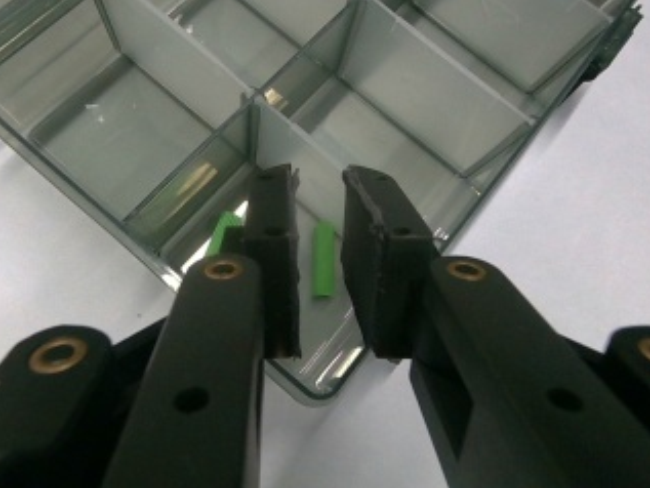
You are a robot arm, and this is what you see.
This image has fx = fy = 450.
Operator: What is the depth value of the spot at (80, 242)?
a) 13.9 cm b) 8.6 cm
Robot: a
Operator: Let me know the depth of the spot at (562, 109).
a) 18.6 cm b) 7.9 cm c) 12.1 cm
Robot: a
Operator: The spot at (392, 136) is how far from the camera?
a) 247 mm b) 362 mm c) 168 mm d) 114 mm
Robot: c
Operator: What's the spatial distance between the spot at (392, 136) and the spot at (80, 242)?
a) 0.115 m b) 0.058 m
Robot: a
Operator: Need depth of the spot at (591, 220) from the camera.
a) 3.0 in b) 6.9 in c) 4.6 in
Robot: b
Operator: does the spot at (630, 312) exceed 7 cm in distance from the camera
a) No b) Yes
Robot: b
